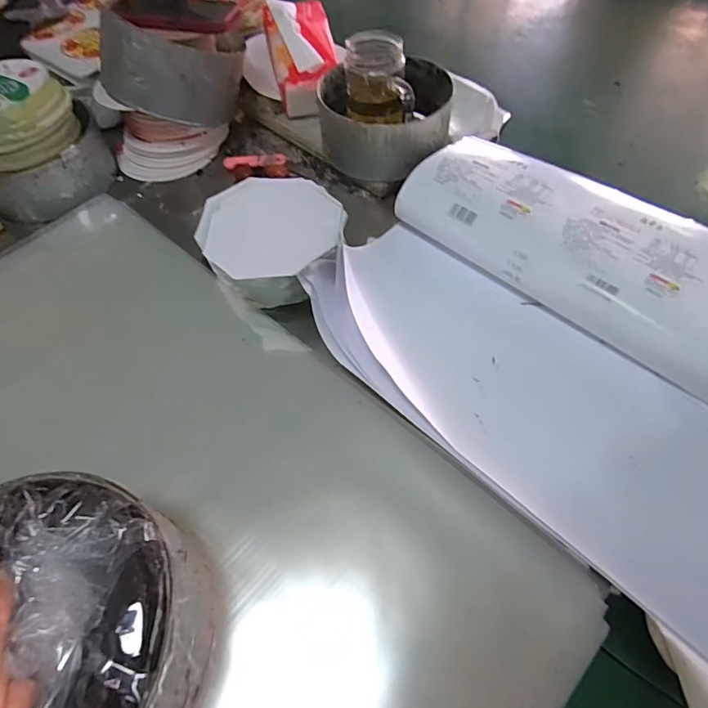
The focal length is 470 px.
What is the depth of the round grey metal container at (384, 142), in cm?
64.0
